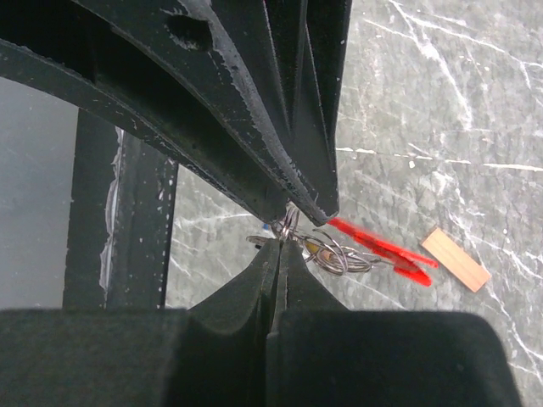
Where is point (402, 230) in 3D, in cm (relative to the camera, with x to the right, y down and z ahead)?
(14.2, 2.9, 38.9)

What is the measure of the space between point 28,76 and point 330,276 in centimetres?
35.2

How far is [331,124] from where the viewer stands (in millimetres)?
120

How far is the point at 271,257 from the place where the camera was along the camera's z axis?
0.393 feet

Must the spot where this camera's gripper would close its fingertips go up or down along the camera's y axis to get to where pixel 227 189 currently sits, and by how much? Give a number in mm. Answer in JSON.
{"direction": "up", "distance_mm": 23}

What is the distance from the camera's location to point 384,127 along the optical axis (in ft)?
1.28

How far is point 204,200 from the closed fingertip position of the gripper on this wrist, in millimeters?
280

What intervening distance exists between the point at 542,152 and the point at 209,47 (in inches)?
16.53

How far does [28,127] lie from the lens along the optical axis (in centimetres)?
43.9

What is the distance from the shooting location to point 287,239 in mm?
143

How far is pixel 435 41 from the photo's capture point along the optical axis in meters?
0.38

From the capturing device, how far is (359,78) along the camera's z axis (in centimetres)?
39.2

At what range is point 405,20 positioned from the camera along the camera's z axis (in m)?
0.38

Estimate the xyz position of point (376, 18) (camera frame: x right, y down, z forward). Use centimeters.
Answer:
(11.3, -20.0, 38.8)

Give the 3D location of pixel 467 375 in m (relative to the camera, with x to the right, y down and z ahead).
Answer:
(0.016, 0.014, 0.029)

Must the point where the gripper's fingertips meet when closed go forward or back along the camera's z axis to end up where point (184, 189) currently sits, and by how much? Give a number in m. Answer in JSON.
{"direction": "forward", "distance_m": 0.271}

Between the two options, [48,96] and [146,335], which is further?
[48,96]

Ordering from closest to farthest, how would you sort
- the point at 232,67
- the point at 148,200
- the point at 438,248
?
the point at 232,67 < the point at 438,248 < the point at 148,200

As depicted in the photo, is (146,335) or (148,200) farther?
(148,200)

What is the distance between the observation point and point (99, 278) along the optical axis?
1.412 feet

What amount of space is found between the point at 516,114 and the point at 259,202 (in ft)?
1.21

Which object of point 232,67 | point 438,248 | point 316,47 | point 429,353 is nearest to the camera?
point 429,353

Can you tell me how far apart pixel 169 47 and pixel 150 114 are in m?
0.03

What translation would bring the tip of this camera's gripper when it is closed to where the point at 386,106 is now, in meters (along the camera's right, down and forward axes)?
(0.120, -0.123, 0.239)

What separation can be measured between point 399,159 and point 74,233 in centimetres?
37.4

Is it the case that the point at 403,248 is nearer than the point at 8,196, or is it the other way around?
the point at 403,248

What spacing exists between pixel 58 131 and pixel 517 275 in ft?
1.75
